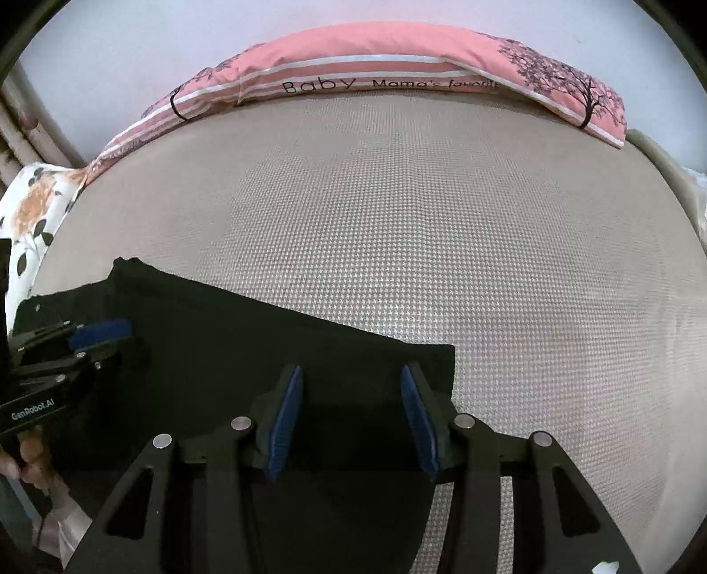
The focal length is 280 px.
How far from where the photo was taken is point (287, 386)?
9.5cm

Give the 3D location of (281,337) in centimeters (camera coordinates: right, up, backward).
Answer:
(-3.7, -2.6, -13.6)

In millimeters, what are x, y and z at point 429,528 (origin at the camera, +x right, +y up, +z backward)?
(37, -114, -89)

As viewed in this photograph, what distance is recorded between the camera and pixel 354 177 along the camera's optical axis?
0.202 meters

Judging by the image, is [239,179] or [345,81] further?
[345,81]

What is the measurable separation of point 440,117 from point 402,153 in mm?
84

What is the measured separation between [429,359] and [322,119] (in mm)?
262

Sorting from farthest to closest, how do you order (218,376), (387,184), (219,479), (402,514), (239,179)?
(239,179) > (387,184) > (218,376) > (402,514) > (219,479)

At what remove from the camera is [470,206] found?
17.5cm

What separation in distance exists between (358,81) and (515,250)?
0.261 meters

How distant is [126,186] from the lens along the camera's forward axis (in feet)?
0.942

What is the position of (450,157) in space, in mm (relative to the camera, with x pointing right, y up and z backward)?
(81, 109, -203)

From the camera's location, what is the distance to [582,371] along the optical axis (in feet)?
0.369

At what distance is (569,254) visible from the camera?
5.83 inches

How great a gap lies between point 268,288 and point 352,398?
0.085 m

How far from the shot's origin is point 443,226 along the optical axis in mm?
170

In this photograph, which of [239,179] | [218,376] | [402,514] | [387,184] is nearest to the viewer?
[402,514]

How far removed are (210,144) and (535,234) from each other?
35.0 cm

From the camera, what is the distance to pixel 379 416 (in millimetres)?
113

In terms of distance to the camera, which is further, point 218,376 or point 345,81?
point 345,81

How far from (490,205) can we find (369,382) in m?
0.147

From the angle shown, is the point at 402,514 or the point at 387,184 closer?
the point at 402,514

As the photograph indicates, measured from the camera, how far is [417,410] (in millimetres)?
87
